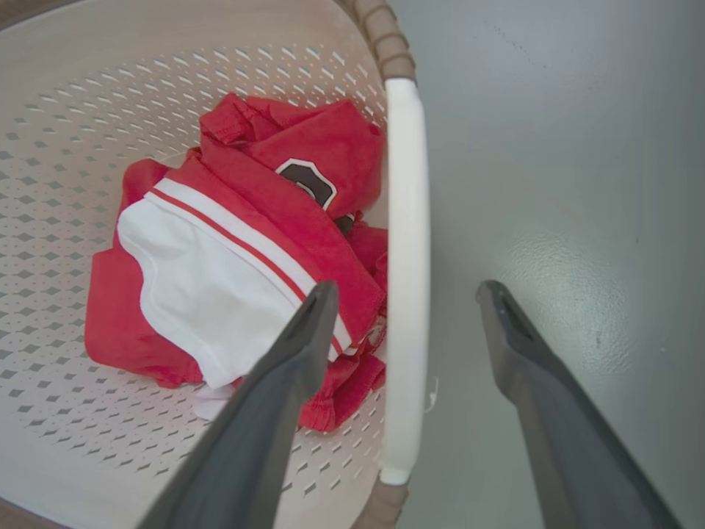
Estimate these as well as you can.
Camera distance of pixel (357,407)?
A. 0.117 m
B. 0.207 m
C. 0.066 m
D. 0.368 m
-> B
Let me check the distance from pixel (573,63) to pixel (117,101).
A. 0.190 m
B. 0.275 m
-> B
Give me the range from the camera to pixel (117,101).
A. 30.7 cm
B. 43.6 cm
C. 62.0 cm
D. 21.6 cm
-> D
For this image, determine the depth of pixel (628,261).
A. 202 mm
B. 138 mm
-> A
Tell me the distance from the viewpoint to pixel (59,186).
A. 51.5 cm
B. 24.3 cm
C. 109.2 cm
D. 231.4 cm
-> B
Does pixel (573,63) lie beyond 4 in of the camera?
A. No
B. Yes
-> B
